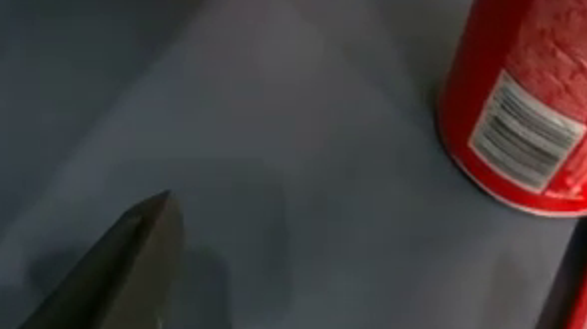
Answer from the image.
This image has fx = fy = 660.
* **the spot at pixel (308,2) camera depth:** 22 centimeters
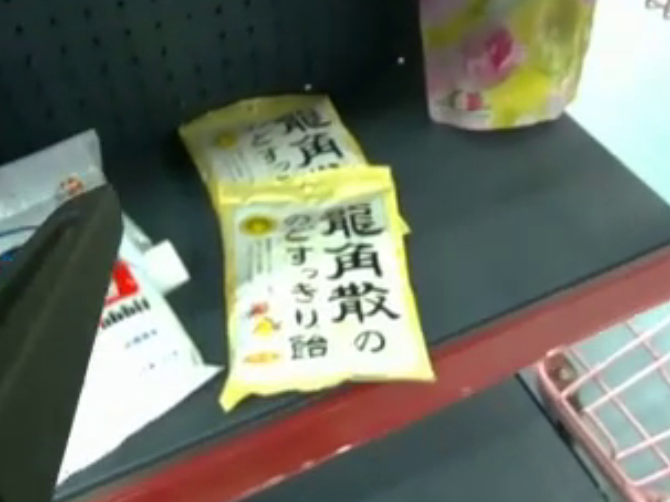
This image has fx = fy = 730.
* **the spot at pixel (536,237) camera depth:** 55 centimeters
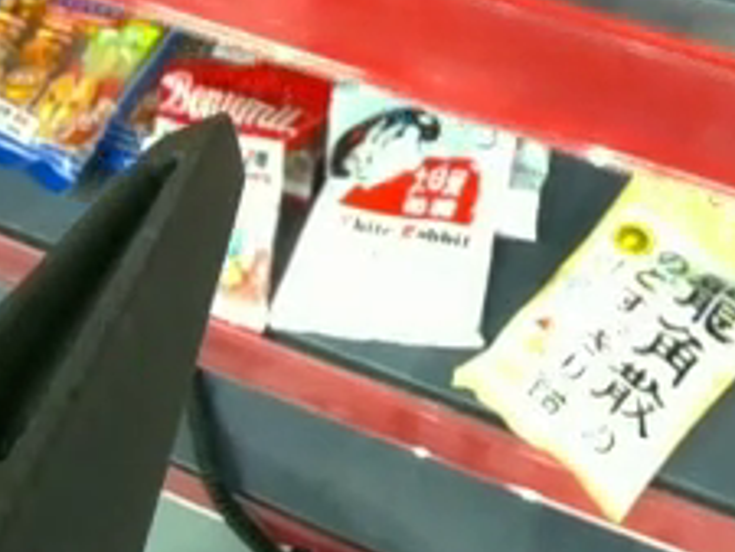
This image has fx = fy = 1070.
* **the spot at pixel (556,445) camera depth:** 60 centimeters
